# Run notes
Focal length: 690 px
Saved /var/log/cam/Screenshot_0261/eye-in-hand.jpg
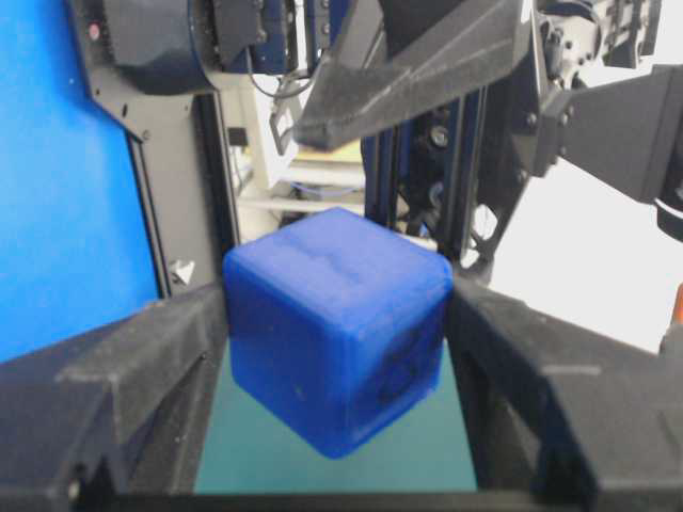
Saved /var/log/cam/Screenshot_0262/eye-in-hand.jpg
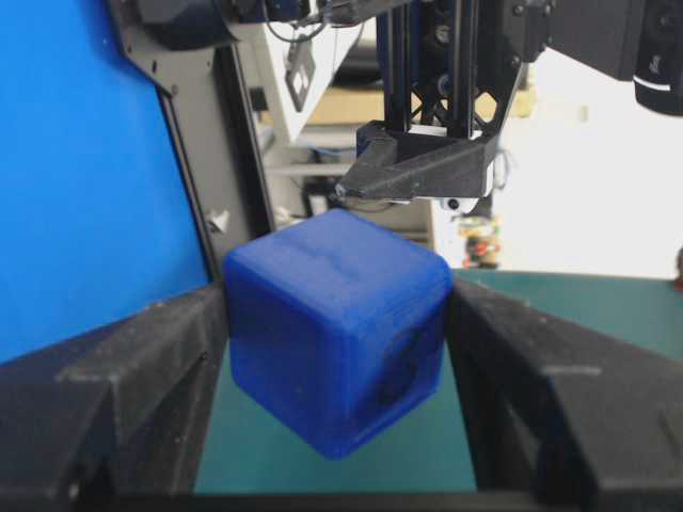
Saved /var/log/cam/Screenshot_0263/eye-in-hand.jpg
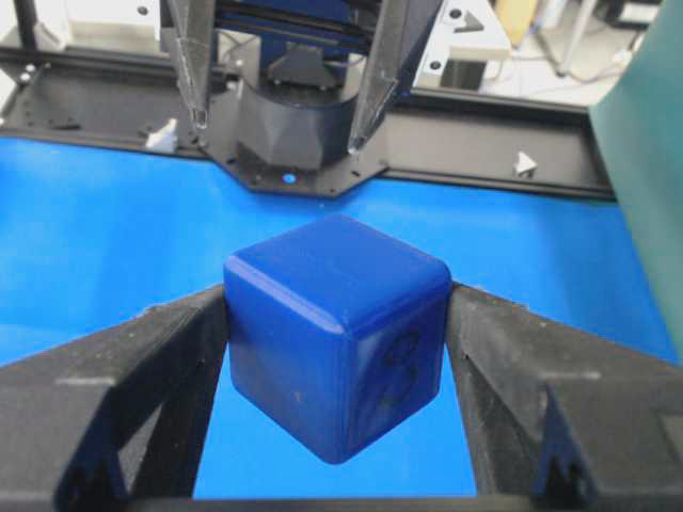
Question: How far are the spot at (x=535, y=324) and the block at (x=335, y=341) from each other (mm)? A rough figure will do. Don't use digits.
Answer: Thirty-seven millimetres

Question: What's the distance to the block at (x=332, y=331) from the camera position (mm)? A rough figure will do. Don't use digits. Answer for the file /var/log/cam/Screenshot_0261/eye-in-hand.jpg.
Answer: One hundred thirty millimetres

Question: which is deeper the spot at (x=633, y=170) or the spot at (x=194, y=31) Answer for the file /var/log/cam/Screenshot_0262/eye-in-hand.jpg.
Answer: The spot at (x=633, y=170)

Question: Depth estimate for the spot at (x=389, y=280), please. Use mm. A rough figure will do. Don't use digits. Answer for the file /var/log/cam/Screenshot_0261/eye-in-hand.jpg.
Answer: One hundred forty-two millimetres

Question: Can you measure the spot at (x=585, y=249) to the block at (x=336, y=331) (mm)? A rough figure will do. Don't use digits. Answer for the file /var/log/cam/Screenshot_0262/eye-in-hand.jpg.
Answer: Two thousand six hundred seventy-six millimetres

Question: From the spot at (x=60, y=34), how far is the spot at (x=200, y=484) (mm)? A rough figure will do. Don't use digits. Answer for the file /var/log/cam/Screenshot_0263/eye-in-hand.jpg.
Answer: Five hundred seventy-four millimetres

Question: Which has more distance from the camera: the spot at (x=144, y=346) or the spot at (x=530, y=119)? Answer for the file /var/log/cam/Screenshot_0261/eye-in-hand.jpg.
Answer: The spot at (x=530, y=119)

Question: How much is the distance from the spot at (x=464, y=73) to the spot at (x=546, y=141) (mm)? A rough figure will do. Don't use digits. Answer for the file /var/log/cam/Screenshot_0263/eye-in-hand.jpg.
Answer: Two hundred seventy-eight millimetres

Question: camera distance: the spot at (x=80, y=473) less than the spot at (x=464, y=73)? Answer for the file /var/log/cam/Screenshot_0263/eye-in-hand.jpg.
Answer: Yes

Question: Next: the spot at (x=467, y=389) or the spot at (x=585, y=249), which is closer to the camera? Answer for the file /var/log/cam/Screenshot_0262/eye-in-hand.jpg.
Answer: The spot at (x=467, y=389)

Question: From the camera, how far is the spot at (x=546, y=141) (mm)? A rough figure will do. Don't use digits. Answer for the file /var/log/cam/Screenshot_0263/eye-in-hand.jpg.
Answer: Eight hundred twelve millimetres

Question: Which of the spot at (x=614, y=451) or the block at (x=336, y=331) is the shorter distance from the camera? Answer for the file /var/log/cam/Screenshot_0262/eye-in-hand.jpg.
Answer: The spot at (x=614, y=451)

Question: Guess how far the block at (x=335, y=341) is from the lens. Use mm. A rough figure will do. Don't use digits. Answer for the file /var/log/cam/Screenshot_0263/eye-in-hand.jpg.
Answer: One hundred thirty-one millimetres

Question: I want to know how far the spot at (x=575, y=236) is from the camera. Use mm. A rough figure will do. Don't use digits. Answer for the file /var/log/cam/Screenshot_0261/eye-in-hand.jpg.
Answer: Two thousand four hundred eighty-nine millimetres

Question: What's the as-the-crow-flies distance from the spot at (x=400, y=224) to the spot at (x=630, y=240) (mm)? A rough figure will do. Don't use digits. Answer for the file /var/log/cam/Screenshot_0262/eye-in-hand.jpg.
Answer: Eight hundred fifty-one millimetres

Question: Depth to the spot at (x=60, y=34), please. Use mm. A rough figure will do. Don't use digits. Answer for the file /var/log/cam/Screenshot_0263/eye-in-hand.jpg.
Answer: Eight hundred four millimetres

